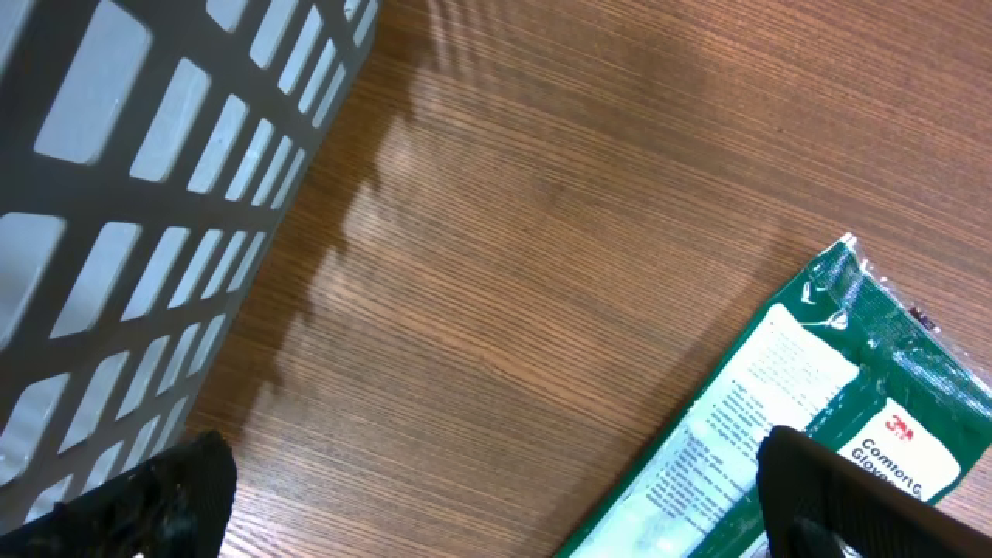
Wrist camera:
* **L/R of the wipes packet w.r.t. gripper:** right
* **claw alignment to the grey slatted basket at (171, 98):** 6.5 centimeters left; 6.1 centimeters up
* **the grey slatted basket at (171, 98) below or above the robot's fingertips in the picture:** above
